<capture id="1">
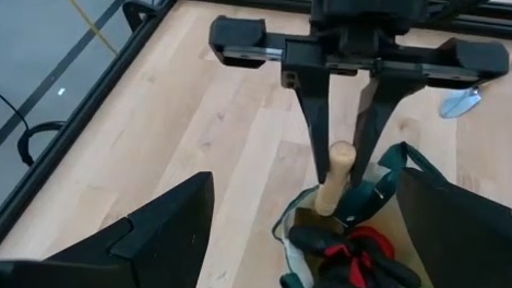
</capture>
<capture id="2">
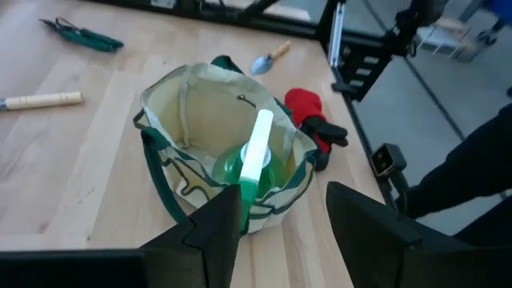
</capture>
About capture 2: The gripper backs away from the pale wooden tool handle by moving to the right.
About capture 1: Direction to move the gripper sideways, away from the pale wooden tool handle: left.
